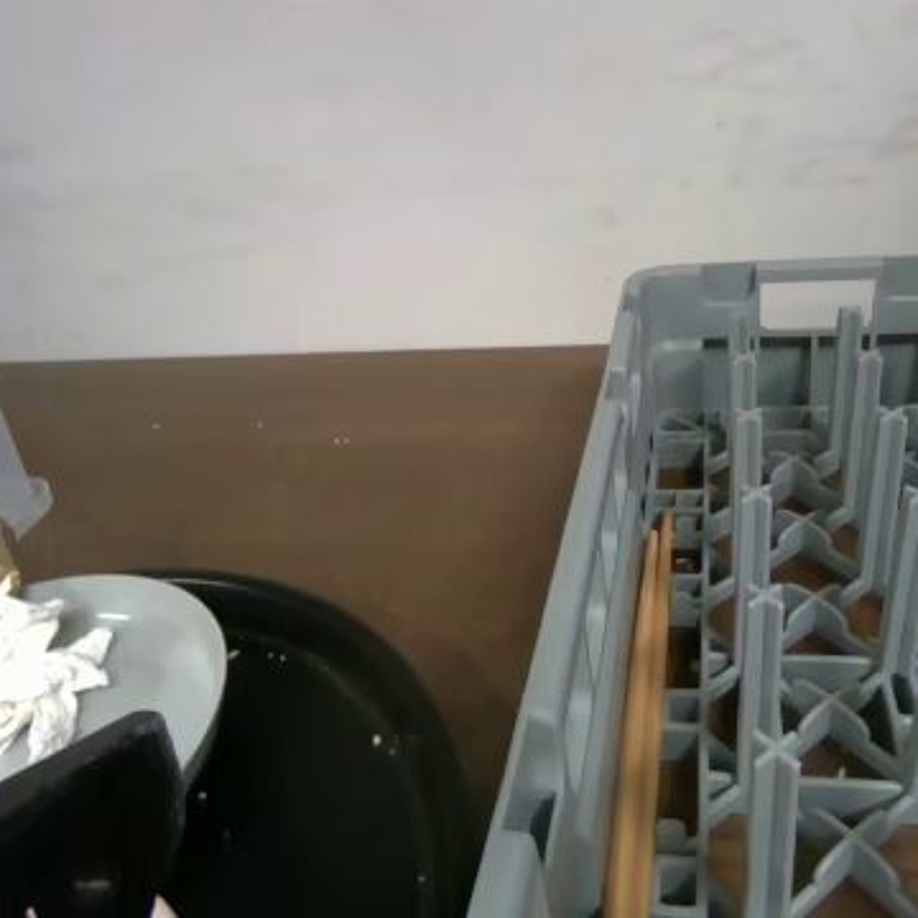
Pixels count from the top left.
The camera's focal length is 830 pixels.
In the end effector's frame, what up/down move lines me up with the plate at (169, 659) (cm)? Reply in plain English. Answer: It's 14.9 centimetres down in the gripper's frame.
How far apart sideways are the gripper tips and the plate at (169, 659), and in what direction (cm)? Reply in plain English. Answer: 16.8 centimetres left, approximately.
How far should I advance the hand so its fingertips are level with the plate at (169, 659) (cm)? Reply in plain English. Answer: 20.5 centimetres or so.
